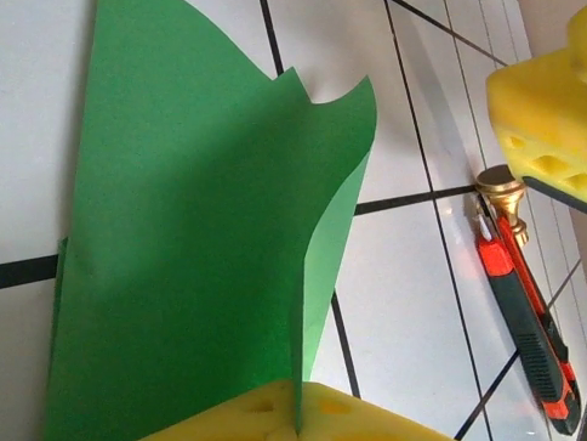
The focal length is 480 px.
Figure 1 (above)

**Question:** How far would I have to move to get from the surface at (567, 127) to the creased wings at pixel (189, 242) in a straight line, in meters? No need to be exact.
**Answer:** 0.11

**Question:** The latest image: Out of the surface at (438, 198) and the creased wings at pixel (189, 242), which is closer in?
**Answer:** creased wings at pixel (189, 242)

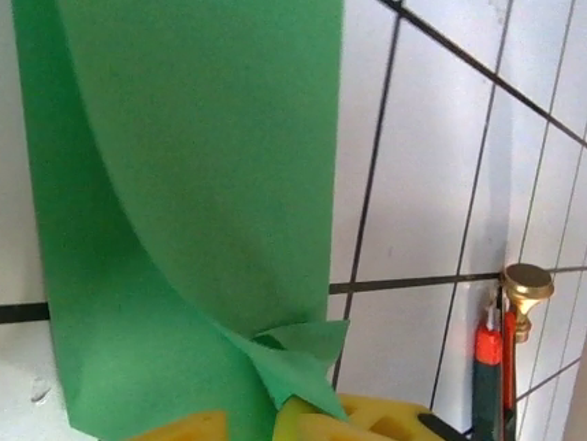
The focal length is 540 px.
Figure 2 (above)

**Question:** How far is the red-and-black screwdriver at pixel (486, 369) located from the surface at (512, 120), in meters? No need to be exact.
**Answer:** 0.14

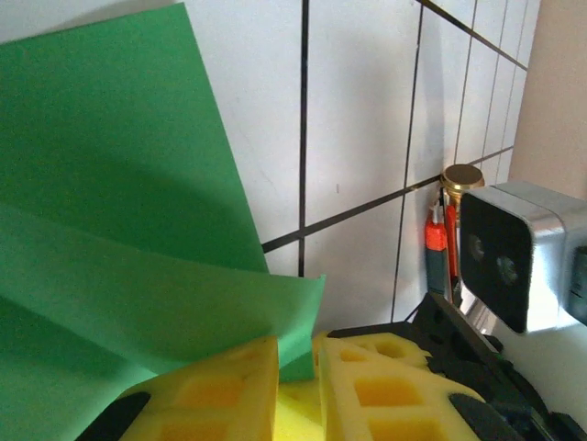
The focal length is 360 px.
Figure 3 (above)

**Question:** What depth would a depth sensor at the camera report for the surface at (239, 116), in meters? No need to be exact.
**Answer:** 0.10

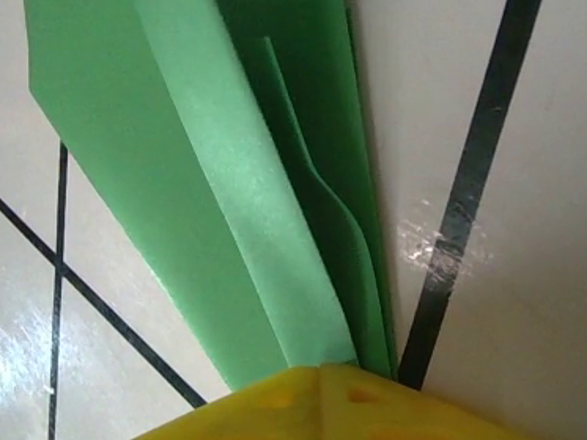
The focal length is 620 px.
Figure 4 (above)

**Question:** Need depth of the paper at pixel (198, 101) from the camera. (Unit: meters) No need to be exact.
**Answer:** 0.09

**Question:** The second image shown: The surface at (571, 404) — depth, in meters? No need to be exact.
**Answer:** 0.65

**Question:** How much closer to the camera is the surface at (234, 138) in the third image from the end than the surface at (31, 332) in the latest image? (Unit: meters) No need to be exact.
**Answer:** 0.04

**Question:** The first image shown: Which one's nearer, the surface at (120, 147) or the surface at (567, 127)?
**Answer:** surface at (120, 147)

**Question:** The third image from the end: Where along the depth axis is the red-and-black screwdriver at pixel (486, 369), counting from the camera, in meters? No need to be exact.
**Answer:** 0.32

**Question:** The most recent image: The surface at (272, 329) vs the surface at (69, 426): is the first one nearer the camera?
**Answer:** yes

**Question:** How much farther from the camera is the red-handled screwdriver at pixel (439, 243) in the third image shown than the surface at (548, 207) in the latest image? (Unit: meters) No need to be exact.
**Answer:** 0.19

